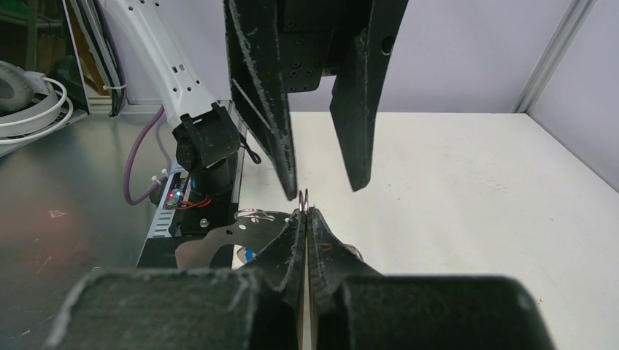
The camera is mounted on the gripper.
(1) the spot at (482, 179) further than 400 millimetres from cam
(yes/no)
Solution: Yes.
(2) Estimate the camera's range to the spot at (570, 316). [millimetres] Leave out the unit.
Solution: 398
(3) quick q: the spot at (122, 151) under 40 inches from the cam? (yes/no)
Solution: Yes.
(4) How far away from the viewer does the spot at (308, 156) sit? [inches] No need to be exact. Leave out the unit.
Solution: 24
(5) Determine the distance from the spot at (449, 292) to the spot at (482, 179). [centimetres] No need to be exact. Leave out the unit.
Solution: 65
